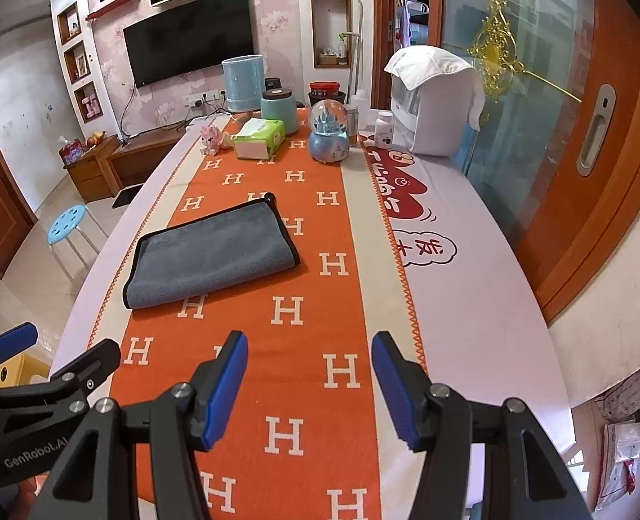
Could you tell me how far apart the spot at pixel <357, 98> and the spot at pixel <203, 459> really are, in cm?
91.7 centimetres.
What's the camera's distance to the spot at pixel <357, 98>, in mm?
732 millimetres.
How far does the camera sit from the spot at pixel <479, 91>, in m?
0.500 metres.
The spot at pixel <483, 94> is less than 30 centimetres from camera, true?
No.
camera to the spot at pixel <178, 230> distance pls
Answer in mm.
492 millimetres.
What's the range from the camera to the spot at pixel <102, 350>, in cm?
10.9 centimetres.
